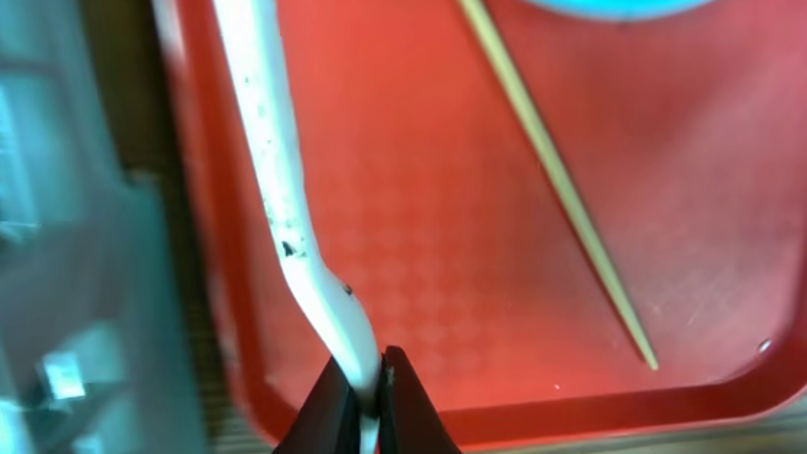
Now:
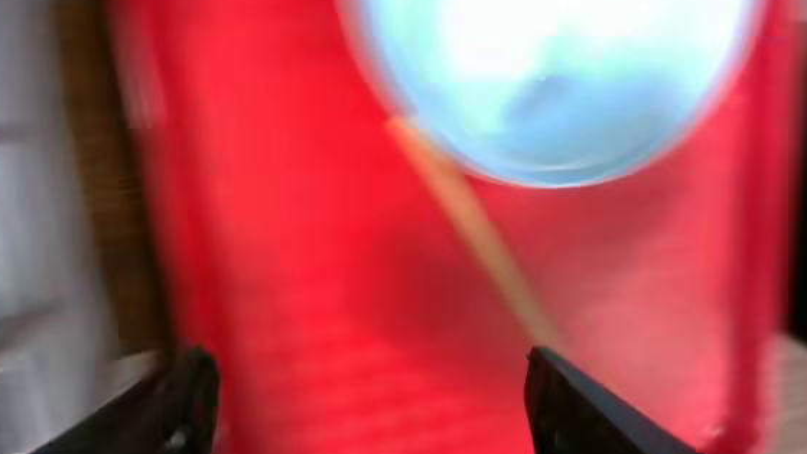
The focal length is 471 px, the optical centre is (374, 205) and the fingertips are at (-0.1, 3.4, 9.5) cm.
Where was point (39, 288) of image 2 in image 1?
[21, 47]
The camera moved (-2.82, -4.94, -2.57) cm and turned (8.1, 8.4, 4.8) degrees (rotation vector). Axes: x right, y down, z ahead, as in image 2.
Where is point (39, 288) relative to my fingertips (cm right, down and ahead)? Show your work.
Match in image 1: (21, 47)
Lens distortion: small
Without the rotation = (21, 47) rotated by (-8.1, -8.4, -4.8) degrees = (-96, 138)
Disparity in y = 138 - 288 = -150 px
Pixels from centre = 138 - 205 = -67 px
Depth = (focal length × move down - pixels from centre × move ahead) / disparity = (471 × (-4.94) - (-67) × (-2.57)) / (-150) = (-2326.74 - 172.19) / (-150) = -2498.93 / (-150) = 16.7 cm
Right of the camera = (x - centre x) × depth / focal length = (39 - 374) × 16.7 / 471 = -11.9 cm
Down from the camera = (y - centre y) × depth / focal length = (288 - 205) × 16.7 / 471 = 2.9 cm
From the fingertips = (right, down, depth) - fingertips = (-11.9, 2.9, 16.7) - (-0.1, 3.4, 9.5) = (-11.8, -0.5, 7.2) cm
Is that point where the fingertips would close? no
